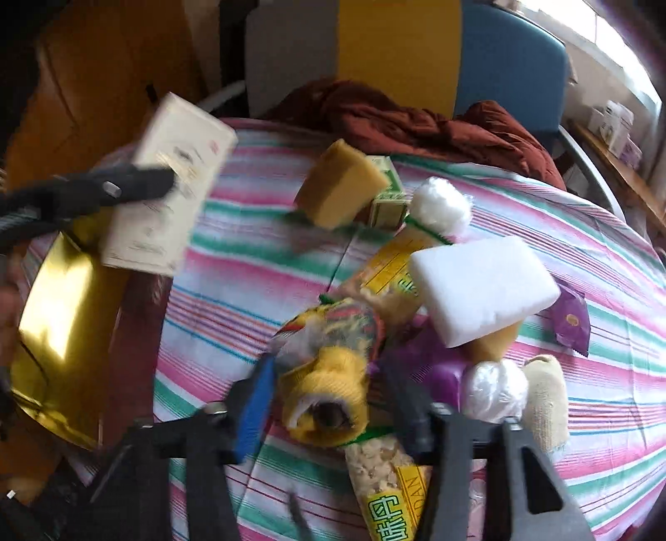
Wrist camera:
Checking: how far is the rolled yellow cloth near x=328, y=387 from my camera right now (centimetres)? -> ~9.5 cm
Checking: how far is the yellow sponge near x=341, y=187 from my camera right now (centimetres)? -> ~17.5 cm
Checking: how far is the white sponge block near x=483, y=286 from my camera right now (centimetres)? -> ~12.2 cm
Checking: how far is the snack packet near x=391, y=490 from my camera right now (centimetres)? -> ~10.0 cm
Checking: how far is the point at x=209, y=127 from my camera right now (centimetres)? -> ~11.4 cm
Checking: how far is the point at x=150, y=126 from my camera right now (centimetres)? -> ~9.0 cm
